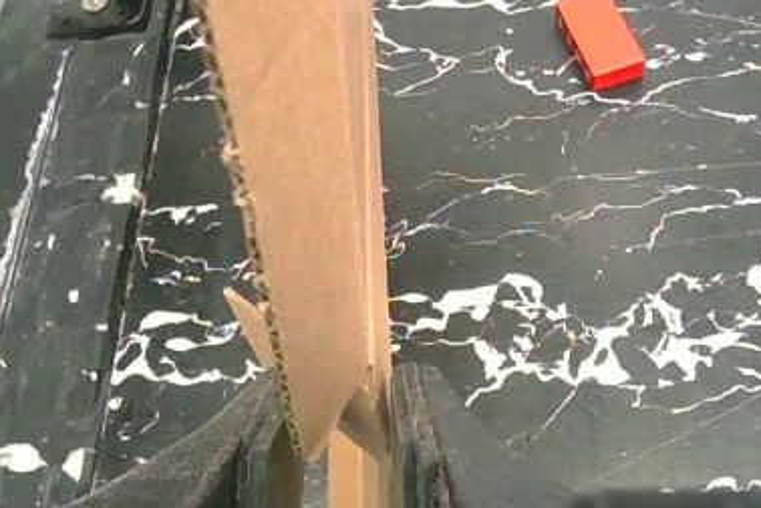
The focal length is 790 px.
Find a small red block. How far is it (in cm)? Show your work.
Position in the image: (596, 33)
Edges: (574, 52), (626, 25)
Size in the image = √((626 - 574)² + (52 - 25)²) = 59 px
Real size ≈ 3.1 cm
Depth = focal length · real size / size in the image = 790 · 3.1 / 59 = 41.5 cm
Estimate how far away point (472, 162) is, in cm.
41.5
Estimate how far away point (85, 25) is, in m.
0.51
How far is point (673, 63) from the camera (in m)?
0.42
